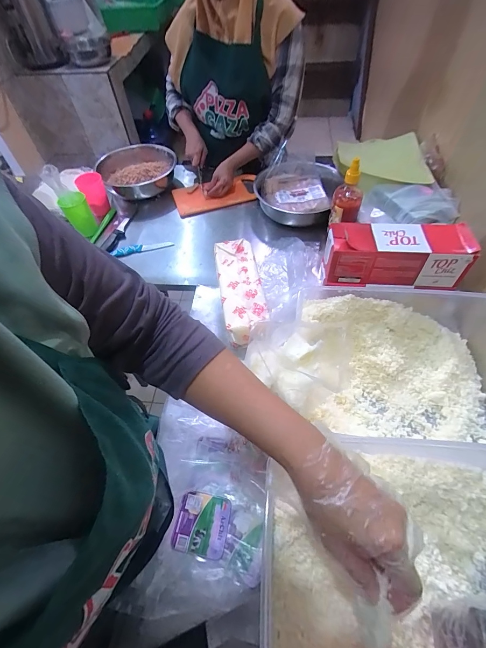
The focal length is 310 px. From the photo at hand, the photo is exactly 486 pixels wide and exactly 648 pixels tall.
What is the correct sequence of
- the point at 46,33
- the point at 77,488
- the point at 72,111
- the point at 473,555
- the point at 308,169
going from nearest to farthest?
the point at 77,488 < the point at 473,555 < the point at 308,169 < the point at 46,33 < the point at 72,111

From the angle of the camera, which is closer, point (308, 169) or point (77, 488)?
point (77, 488)

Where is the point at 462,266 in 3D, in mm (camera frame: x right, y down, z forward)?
(416, -110, 586)

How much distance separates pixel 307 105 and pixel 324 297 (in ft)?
6.623

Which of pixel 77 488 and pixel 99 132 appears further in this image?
pixel 99 132

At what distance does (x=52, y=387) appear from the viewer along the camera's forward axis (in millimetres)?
189

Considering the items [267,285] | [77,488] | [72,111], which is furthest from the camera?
[72,111]

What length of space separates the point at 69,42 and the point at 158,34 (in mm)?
663

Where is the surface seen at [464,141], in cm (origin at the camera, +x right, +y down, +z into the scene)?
(58.1, -48.0, 81.1)

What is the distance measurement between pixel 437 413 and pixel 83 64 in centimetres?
200.5

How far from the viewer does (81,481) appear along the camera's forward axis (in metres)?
0.231

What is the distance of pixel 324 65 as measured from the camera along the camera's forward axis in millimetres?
1912

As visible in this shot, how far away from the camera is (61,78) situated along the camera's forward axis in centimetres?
149.7

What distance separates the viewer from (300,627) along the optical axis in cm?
33.1

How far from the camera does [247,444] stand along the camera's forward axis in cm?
52.3

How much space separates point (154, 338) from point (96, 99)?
1.833m

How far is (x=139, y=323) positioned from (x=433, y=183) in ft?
2.697

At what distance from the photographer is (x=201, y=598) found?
0.422 meters

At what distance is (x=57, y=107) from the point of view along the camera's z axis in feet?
5.267

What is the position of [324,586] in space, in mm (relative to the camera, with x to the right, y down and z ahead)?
(90, 288, 340)

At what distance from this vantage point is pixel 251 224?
36.79 inches

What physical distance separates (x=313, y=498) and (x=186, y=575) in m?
0.301

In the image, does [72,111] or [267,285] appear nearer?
[267,285]
